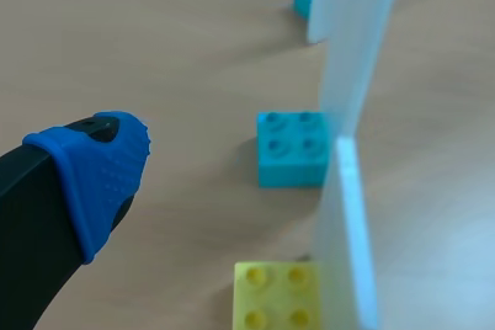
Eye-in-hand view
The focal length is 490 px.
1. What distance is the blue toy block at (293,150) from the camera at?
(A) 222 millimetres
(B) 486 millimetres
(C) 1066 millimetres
A
